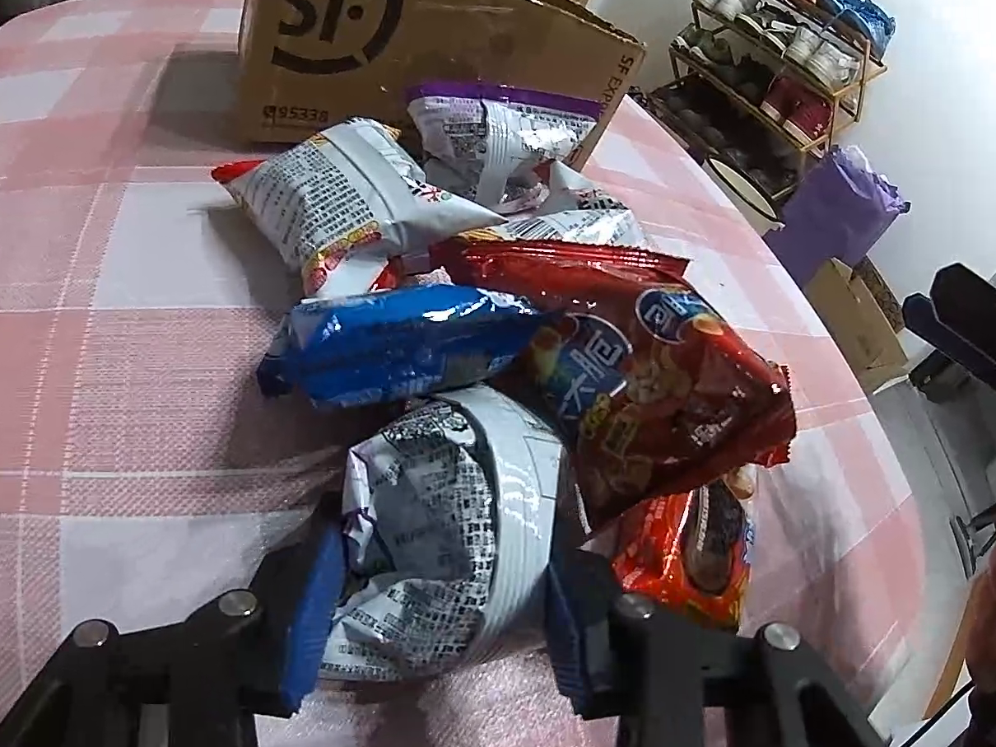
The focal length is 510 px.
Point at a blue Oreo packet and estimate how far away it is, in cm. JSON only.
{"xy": [425, 338], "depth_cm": 12.0}
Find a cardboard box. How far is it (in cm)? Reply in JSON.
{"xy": [352, 15], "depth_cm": 20.1}
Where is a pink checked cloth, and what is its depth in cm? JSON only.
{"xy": [37, 469], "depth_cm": 13.0}
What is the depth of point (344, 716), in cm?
12.1
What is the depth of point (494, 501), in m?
0.097
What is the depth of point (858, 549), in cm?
24.5
